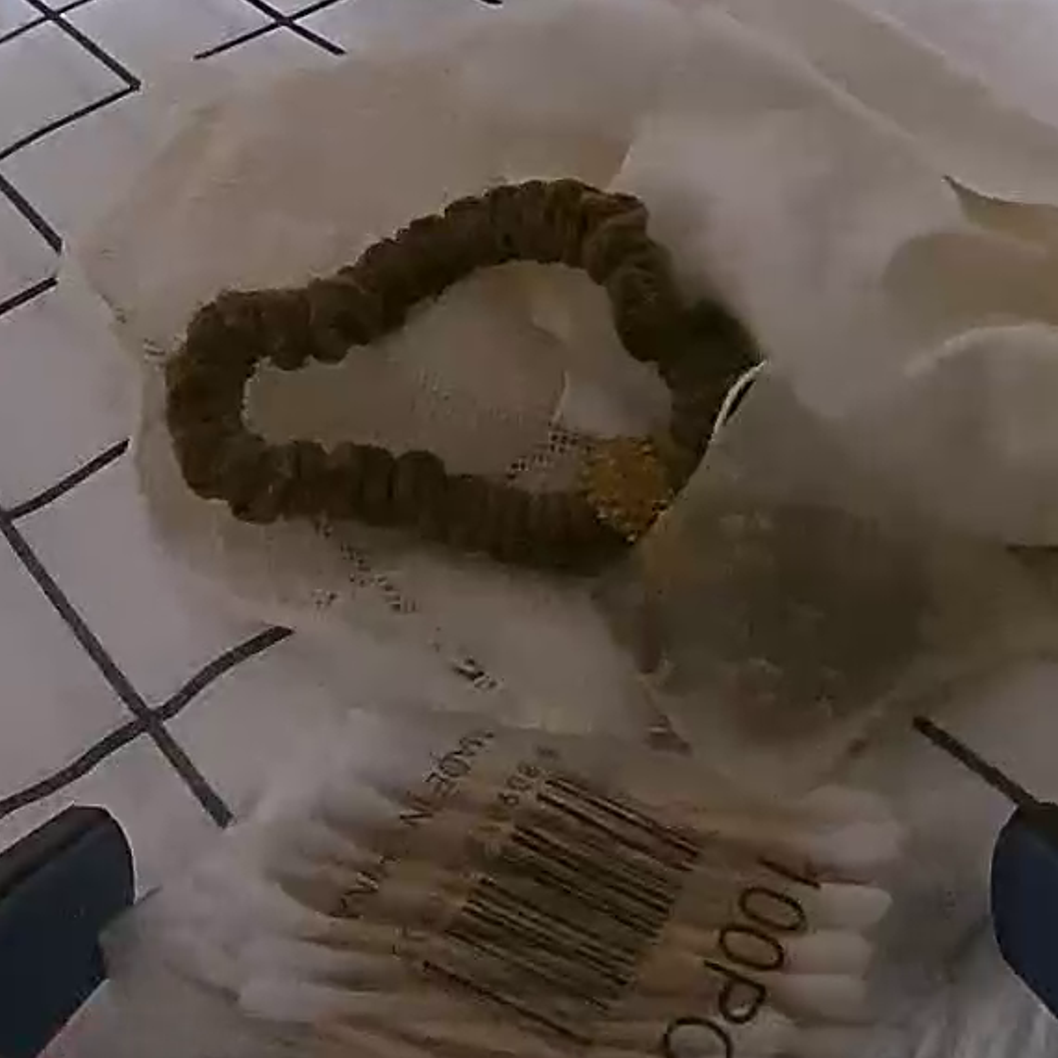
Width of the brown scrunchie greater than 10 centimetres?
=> no
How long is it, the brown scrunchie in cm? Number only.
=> 7.6
